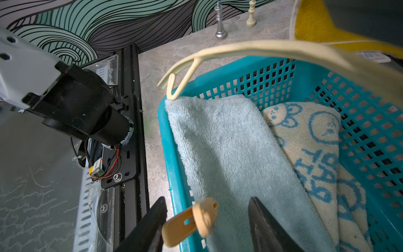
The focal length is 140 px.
Query: Determine if the end effector, advanced 13 cm along its pointing direction, would still be short of the bunny towel at <316, 142>.
Result: No.
Query: What's the distance between the gripper's fingertips and the light blue towel at <228, 153> (centimetres)? A rough figure will do.
Result: 8 cm.
Query: How far apart sideways are the gripper tips and the bunny towel at <316, 142>, and in what direction (centimetres)? A rough figure will do.
Result: Right 14 cm.
